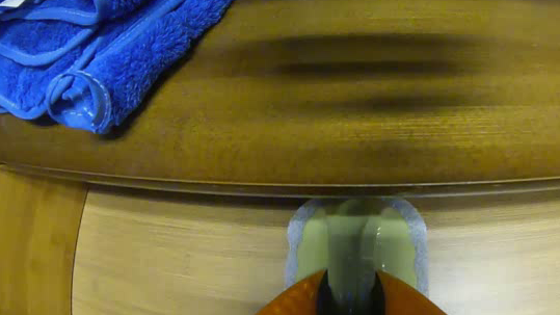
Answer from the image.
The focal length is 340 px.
Input: Please tell me the depth of the folded blue towel @ 114,11 as seen from the camera. Spell it out.
Output: twelve centimetres
Input: From this vantage point, how far off is the countertop @ 431,84? Spell it out.
Output: eleven centimetres
Input: The point at 72,113 is it farther from camera than the point at 416,155?
Output: yes
